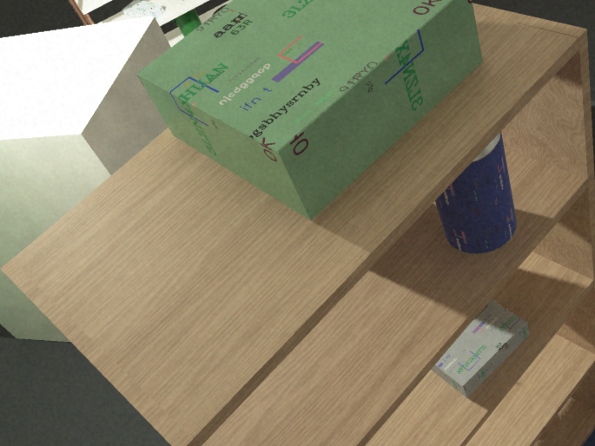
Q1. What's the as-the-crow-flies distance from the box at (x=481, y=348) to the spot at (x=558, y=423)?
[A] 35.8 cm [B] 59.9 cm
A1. [A]

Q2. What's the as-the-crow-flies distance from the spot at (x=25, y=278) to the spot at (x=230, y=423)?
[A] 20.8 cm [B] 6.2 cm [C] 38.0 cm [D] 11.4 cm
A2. [A]

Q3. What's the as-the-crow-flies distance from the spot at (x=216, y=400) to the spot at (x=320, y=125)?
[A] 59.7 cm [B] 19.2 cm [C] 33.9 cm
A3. [B]

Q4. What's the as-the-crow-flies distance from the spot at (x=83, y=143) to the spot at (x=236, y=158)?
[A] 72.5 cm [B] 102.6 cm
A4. [B]

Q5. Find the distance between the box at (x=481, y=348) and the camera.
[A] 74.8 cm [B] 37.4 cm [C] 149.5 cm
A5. [A]

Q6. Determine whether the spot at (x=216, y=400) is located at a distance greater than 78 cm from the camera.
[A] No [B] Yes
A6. [A]

